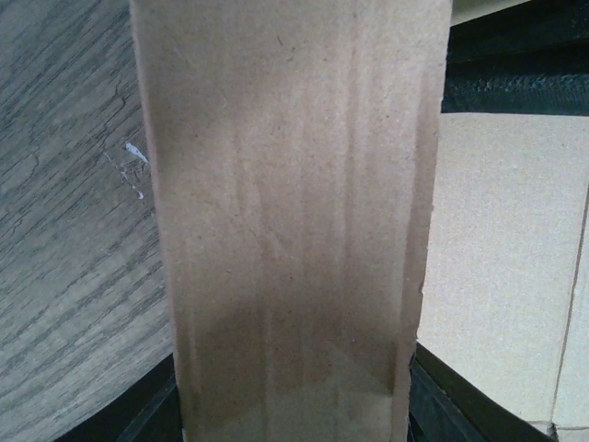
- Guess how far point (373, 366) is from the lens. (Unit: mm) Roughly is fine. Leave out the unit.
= 72
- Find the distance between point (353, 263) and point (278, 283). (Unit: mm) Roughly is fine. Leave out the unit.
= 14
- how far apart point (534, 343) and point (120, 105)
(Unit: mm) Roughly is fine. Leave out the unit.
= 209
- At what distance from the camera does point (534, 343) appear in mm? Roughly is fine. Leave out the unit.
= 165
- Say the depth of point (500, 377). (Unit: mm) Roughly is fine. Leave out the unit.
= 169
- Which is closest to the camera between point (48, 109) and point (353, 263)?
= point (353, 263)
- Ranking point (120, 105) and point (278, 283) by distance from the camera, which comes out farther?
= point (120, 105)
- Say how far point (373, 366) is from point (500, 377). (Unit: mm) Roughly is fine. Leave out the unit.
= 134
